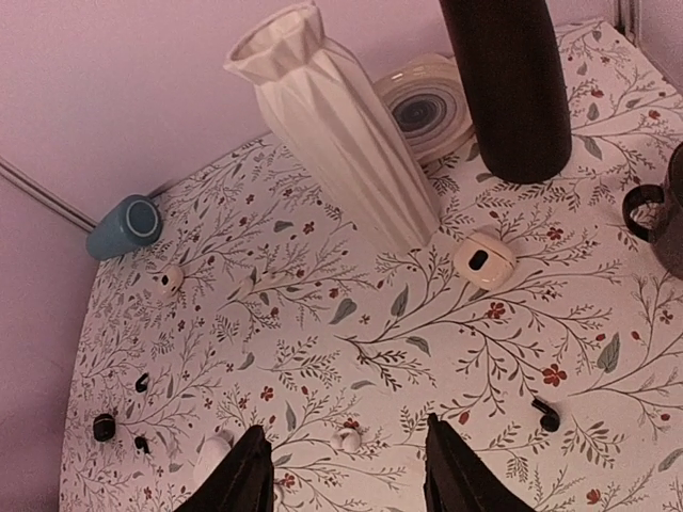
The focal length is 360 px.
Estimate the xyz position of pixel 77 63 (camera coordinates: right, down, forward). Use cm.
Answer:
(-43.6, -31.2, 43.0)

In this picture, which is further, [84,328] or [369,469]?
[84,328]

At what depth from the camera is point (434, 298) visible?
1.060 feet

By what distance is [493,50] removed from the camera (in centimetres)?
21.3

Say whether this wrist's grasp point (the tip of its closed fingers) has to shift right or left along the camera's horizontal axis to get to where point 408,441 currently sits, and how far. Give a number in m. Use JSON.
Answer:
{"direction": "right", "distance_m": 0.053}

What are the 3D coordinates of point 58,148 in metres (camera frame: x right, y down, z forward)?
(-0.590, -0.217, 0.573)

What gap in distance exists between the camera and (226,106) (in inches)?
21.56

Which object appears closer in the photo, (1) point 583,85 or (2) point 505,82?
(2) point 505,82

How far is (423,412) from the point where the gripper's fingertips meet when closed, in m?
0.213

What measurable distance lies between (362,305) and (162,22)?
1.555 feet

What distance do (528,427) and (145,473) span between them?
474 mm

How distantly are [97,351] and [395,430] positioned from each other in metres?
0.600

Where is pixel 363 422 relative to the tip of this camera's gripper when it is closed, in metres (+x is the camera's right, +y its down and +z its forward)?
(0.017, 0.098, 0.206)

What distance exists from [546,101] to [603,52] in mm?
254

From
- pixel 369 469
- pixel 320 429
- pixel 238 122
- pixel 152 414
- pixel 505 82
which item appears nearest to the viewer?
pixel 505 82

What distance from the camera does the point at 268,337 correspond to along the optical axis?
395 mm

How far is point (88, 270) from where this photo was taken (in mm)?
768

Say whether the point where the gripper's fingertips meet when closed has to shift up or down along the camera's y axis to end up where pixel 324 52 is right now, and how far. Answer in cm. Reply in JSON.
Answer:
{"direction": "up", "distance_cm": 17.3}

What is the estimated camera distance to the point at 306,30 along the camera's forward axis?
7.06 inches

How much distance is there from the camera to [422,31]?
0.440 m

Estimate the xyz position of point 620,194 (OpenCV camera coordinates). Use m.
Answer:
(0.260, -0.055, 0.270)

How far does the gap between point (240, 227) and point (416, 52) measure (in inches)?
14.34

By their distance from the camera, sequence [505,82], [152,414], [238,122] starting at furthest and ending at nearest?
[238,122] > [152,414] > [505,82]

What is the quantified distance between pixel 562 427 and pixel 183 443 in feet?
1.356

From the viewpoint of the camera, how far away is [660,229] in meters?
0.215

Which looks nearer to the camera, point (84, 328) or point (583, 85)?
point (583, 85)

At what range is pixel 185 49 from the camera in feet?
1.477
